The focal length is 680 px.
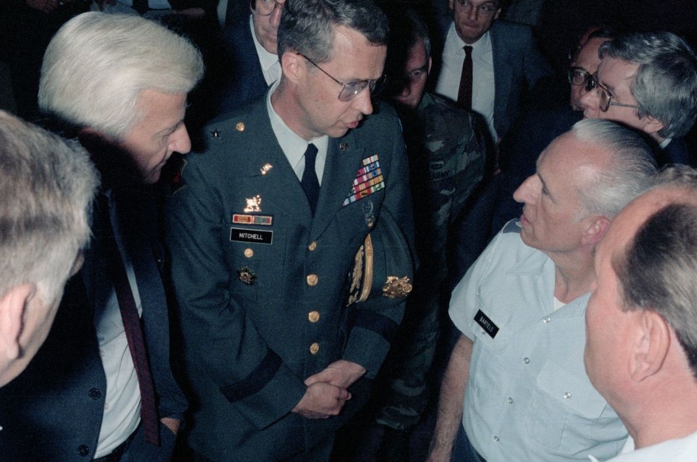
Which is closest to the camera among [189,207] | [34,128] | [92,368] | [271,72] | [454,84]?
[34,128]

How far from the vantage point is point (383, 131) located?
1.95m

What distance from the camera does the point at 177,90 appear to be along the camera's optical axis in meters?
1.56

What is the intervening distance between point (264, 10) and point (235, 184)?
0.92 m

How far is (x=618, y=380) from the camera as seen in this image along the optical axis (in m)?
1.20

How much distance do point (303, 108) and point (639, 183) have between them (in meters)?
0.83

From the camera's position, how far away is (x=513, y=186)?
7.87ft

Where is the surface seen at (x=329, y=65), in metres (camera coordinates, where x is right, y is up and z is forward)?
(-0.05, 0.42, 1.74)

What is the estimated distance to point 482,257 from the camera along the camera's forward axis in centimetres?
177

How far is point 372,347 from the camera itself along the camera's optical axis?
1993mm

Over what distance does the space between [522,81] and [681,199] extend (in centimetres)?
195

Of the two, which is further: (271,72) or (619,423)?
(271,72)

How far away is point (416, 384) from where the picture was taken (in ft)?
8.74

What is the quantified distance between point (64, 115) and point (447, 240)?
1.92m

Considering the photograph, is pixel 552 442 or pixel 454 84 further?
pixel 454 84

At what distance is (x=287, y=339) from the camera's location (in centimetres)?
185

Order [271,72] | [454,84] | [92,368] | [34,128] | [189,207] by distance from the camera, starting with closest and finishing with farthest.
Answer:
[34,128] < [92,368] < [189,207] < [271,72] < [454,84]

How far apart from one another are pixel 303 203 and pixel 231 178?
7.8 inches

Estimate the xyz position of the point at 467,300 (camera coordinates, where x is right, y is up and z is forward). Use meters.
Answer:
(0.31, -0.18, 1.76)

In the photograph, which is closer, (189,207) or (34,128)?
(34,128)

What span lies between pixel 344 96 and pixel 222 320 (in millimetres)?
658

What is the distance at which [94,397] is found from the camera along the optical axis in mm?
1410

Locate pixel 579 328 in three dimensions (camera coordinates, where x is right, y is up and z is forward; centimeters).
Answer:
(52, -22, 154)
